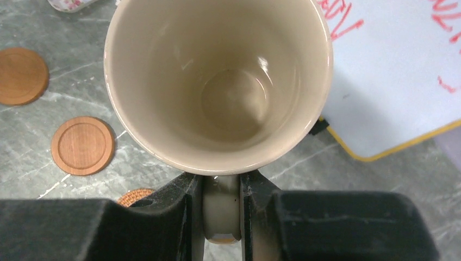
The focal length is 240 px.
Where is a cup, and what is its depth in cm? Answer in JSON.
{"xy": [218, 64], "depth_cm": 16.5}
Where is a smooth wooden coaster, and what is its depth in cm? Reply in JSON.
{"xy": [83, 141], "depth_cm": 35.4}
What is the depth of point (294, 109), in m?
0.114
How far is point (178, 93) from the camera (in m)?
0.143
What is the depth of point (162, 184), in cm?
36.3
